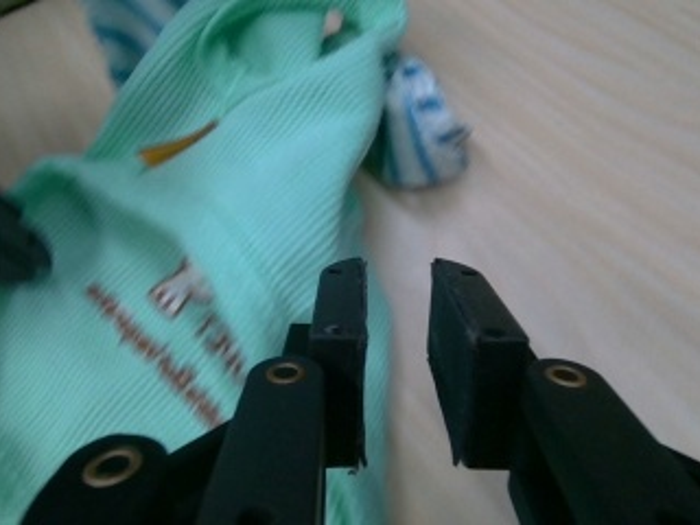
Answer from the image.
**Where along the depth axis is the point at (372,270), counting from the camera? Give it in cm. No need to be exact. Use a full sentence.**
Relative to the camera, the point at (372,270) sits at a depth of 17 centimeters.

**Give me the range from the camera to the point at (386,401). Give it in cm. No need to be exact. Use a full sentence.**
In camera coordinates, the point at (386,401) has a depth of 15 centimeters.

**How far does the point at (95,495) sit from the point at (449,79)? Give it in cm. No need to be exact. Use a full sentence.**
The vector from the point at (449,79) to the point at (95,495) has a length of 21 centimeters.

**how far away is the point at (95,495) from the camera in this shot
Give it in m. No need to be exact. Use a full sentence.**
From the viewpoint of this photo, the point at (95,495) is 0.05 meters away.

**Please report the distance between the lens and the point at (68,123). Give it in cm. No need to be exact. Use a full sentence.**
Along the camera's viewing axis, the point at (68,123) is 22 centimeters out.

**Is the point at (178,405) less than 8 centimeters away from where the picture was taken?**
No

